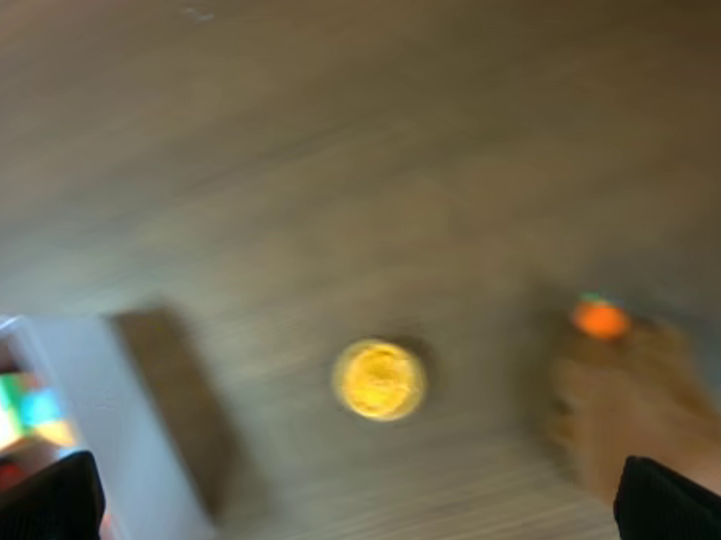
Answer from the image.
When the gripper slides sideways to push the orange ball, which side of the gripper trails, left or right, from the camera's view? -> left
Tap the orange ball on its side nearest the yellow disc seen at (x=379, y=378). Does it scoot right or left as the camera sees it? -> right
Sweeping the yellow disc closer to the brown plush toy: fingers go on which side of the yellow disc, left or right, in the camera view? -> left
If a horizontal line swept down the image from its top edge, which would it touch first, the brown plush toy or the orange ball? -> the orange ball
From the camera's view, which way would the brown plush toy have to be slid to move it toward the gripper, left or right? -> left
